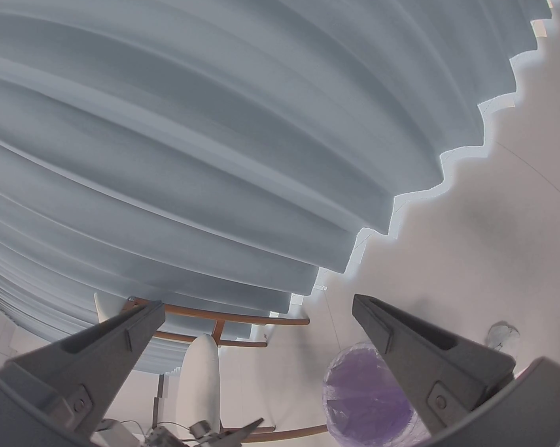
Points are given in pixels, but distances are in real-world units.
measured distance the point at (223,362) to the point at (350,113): 166.7 cm
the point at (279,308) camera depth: 91.4 cm
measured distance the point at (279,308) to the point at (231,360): 72.0 cm
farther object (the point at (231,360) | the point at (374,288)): The point at (231,360)
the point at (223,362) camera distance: 133.5 cm
